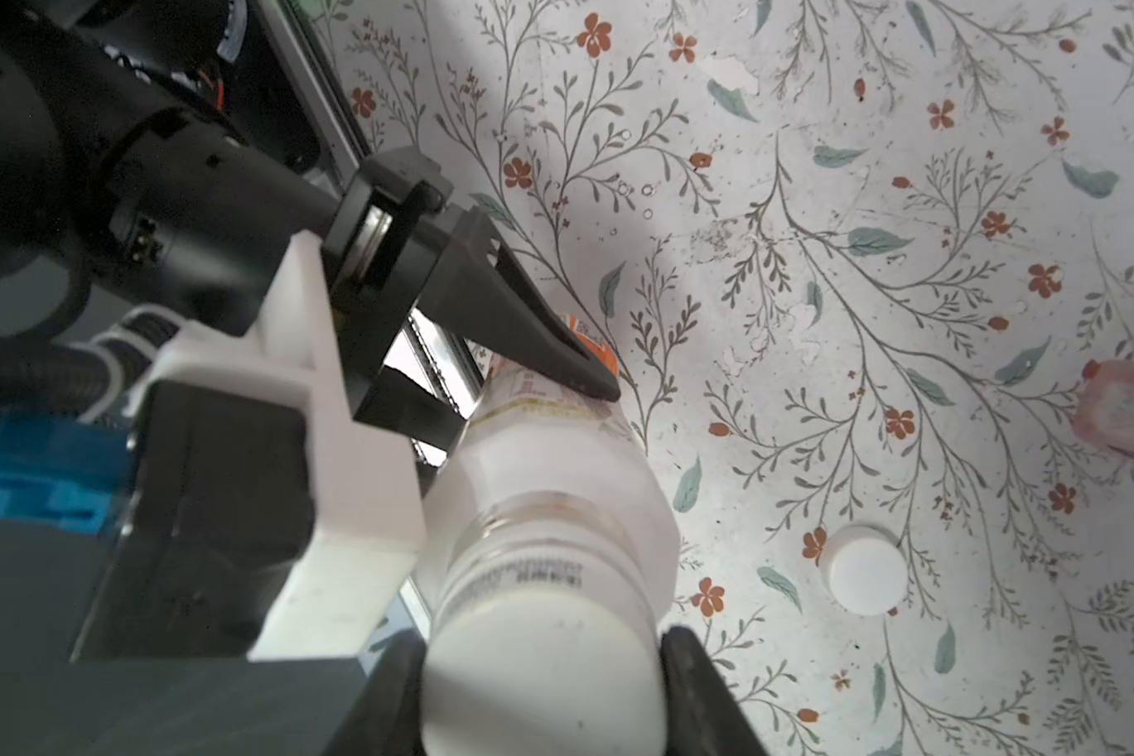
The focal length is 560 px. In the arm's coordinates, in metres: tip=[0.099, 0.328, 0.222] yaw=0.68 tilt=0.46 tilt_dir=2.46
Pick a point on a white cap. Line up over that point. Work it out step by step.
White cap: pixel (531, 687)
Going straight down, the gripper lands at: (547, 665)
Gap right in the picture: about -0.002 m
Gap up in the picture: about 0.002 m
Picture right, in the arm's axes = (cos(yaw), sin(yaw)) = (cos(0.68), sin(0.68)) = (0.778, 0.629)
Picture up, in the arm's axes = (-sin(yaw), cos(yaw)) = (-0.629, 0.778)
Move = gap right * picture right + gap up * picture up = -0.002 * (0.778, 0.629) + 0.002 * (-0.629, 0.778) = (-0.003, 0.000) m
Target = tip + move = (0.099, 0.328) + (-0.003, 0.000) = (0.096, 0.328) m
Distance to move = sqrt((-0.003)^2 + 0.000^2) = 0.003 m
Already lined up (within 0.02 m)? 0.003 < 0.02, so yes
